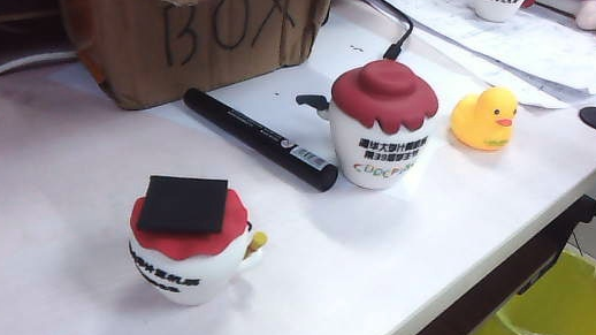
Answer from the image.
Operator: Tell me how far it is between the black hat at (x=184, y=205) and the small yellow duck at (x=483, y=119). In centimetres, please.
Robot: 23.8 cm.
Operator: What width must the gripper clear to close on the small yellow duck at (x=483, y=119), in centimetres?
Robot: 4.6 cm.
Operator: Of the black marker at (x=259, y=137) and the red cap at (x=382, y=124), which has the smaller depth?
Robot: The red cap.
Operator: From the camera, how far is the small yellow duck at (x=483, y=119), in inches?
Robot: 14.6 in.
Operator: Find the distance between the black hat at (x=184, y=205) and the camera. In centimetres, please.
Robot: 22.6 cm.
